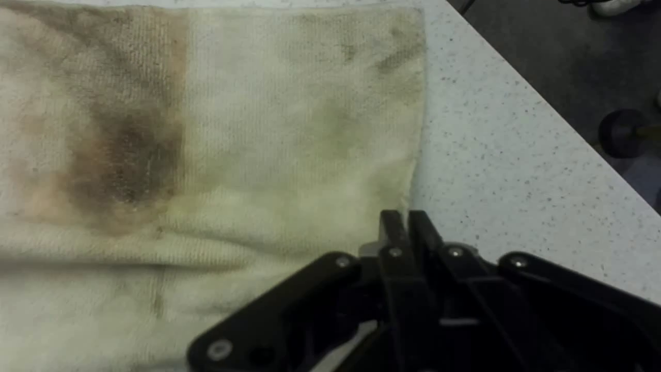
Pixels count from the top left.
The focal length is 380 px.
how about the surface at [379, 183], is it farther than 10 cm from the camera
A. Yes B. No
A. Yes
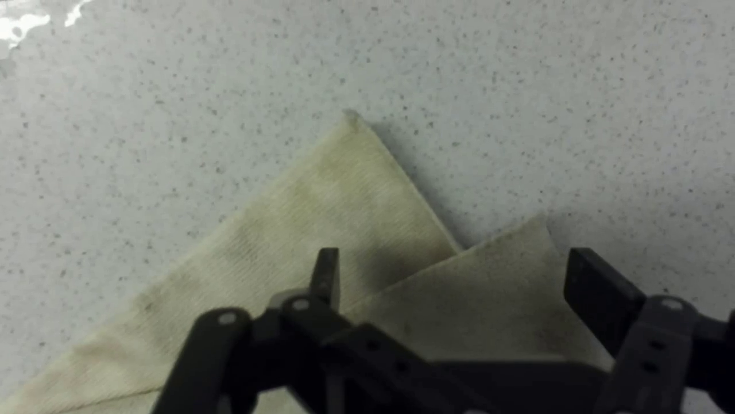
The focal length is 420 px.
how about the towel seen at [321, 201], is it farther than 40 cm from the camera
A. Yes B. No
B. No
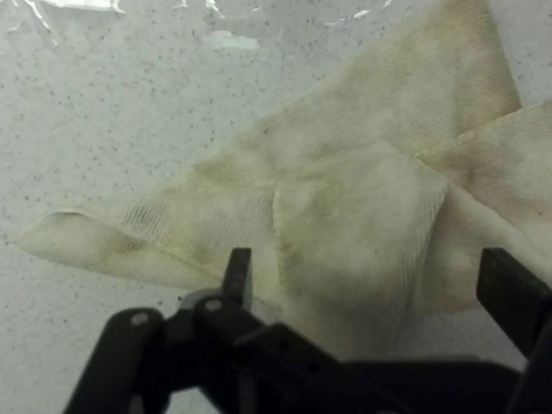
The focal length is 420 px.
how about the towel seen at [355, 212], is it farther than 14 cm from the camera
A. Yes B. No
A. Yes
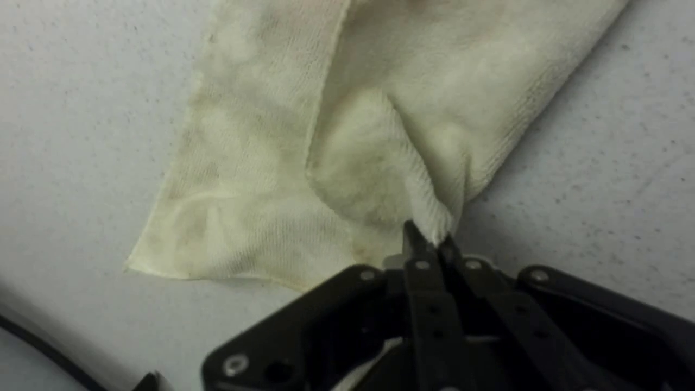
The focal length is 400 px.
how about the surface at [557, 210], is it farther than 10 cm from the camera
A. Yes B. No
A. Yes
